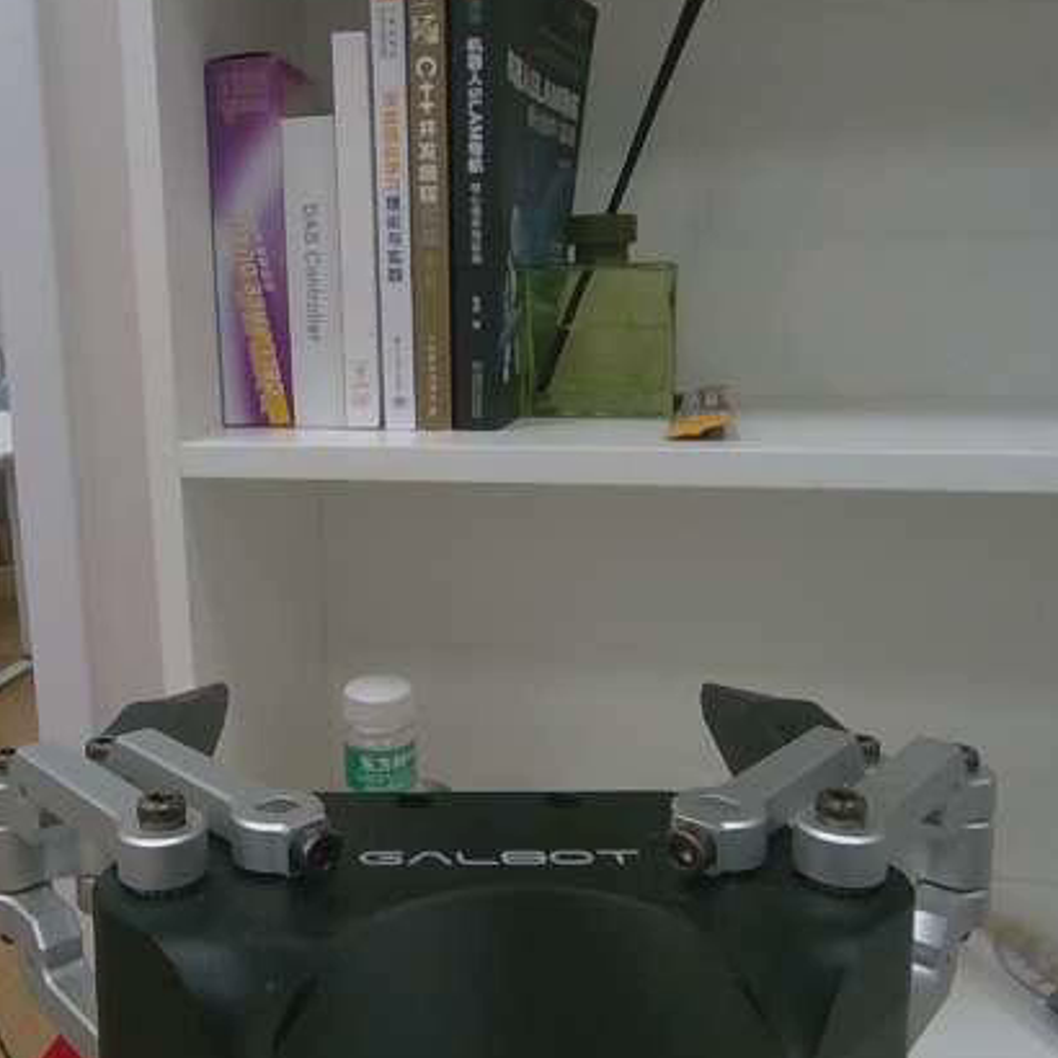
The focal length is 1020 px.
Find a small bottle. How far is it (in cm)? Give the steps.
Location: (378, 703)
Edge pixels: (347, 734), (416, 734)
Span in the image = 416 − 347 = 69 px
Actual span ≈ 3.9 cm
Depth = focal length × actual span ÷ span in the image = 1020 × 3.9 ÷ 69 = 57.7 cm
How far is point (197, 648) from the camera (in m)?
0.558
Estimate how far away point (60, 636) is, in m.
0.844
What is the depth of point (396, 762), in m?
0.564
